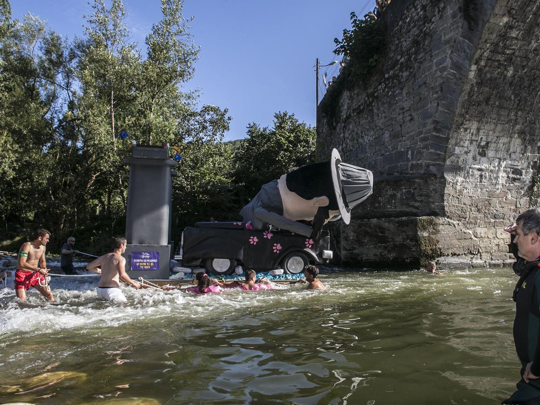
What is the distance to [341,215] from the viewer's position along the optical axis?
7.71 meters

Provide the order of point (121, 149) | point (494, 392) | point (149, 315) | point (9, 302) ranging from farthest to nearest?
point (121, 149) > point (9, 302) > point (149, 315) > point (494, 392)

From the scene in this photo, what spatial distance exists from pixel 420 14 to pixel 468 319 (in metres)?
8.46

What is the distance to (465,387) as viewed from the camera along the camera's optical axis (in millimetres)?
2759

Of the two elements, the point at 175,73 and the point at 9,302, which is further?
the point at 175,73

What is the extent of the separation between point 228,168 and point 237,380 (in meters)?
19.3

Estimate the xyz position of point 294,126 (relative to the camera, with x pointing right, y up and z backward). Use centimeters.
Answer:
(121, 373, -2296)

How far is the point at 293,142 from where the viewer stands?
22278mm

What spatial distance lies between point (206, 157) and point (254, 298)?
48.2 ft

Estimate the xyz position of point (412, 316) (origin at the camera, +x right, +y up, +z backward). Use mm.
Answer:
(1561, -1252, -5017)

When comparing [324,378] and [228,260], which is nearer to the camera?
[324,378]

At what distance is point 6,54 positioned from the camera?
21.6 m

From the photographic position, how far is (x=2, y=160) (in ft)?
62.3

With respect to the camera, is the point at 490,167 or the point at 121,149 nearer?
the point at 490,167

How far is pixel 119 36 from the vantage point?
66.3ft

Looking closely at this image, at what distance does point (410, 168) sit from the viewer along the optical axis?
11074mm

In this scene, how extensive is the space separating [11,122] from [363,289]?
17212mm

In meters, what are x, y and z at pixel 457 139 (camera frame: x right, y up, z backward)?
(4.40, 1.48, -10.65)

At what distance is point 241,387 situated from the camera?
292 cm

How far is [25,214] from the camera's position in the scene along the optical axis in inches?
874

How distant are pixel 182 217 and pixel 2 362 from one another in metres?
16.6

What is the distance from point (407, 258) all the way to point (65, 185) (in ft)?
53.2

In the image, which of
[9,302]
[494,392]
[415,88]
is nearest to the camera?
[494,392]
